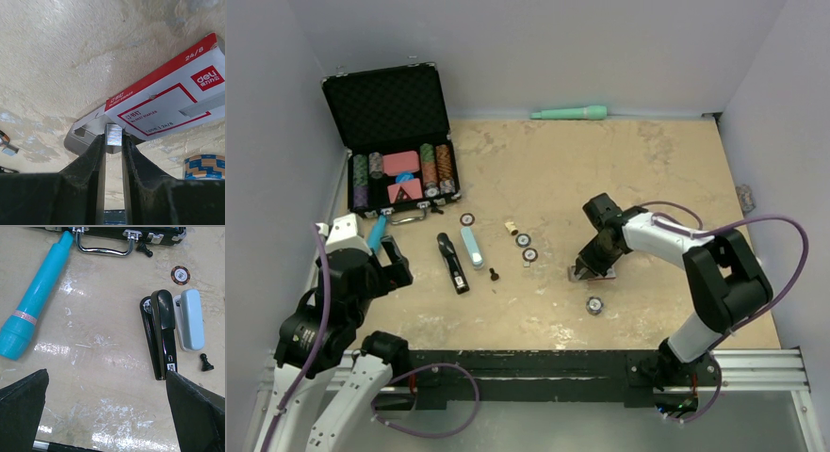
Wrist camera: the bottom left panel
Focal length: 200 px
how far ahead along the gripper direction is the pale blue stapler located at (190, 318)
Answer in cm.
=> 17.1 cm
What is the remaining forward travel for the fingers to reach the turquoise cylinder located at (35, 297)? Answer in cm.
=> 17.5 cm
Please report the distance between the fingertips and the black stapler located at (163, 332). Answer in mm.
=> 187 mm
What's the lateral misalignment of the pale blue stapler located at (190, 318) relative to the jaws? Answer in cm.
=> right 13.0 cm
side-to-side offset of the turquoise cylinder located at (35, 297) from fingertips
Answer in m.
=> left 0.118 m
